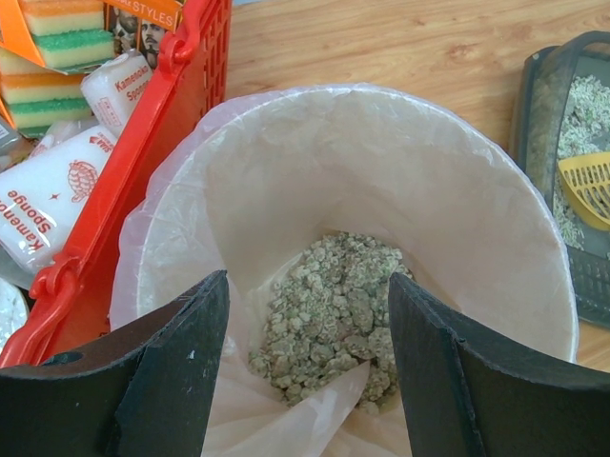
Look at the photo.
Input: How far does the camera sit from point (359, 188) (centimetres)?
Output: About 34.1 centimetres from the camera.
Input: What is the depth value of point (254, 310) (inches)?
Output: 17.3 inches or so.
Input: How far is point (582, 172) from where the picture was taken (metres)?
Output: Approximately 0.500 metres.
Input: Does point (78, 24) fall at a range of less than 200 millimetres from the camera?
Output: nope
